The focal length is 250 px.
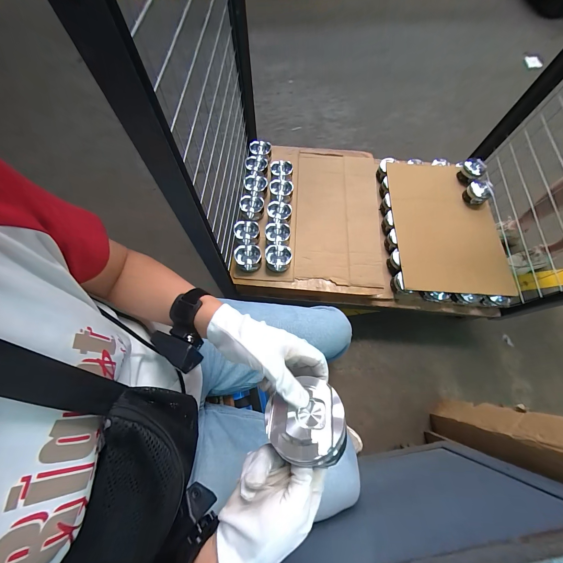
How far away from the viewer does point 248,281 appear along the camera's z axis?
831mm

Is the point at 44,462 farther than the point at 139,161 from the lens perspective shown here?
No

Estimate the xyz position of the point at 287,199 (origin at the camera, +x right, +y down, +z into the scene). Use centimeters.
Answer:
(2.2, -29.5, 90.8)

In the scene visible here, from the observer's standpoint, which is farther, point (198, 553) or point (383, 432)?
point (383, 432)

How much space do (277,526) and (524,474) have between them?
0.583 m

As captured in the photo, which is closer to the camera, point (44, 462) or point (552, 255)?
point (44, 462)

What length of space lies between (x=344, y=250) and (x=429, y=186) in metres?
0.482

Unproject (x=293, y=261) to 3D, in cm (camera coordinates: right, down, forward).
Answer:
(4.0, -6.8, 85.9)

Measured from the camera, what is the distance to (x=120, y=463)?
0.224 metres

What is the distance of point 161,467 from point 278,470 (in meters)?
0.119

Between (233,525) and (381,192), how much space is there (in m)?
1.130

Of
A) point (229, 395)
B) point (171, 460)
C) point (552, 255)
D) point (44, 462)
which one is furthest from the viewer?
point (552, 255)

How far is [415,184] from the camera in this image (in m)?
1.010

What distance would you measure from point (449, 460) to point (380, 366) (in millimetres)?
407

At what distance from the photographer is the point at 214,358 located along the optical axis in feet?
1.436

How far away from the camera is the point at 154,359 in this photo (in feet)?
1.150

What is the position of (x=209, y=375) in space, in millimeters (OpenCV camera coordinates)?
(-123, 160, 430)

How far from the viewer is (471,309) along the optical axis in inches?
34.94

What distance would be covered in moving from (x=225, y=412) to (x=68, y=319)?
1.087ft

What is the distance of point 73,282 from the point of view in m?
0.225

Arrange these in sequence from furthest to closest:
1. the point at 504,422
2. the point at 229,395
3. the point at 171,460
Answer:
the point at 504,422, the point at 229,395, the point at 171,460

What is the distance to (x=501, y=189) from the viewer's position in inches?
38.50

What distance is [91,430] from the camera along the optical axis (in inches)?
8.31
